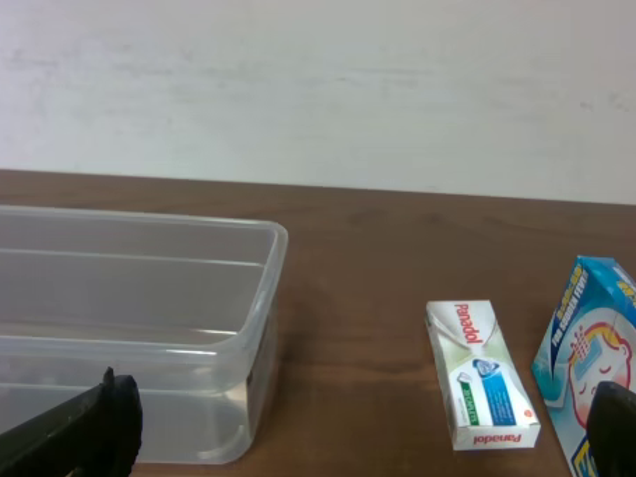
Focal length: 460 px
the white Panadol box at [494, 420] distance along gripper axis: 13 centimeters
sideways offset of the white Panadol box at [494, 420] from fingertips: right by 8 centimeters
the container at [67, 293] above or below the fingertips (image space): above
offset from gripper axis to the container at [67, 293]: left by 22 centimeters, down by 10 centimeters
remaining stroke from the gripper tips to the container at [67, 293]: 22 centimeters
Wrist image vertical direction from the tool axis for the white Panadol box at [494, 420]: down
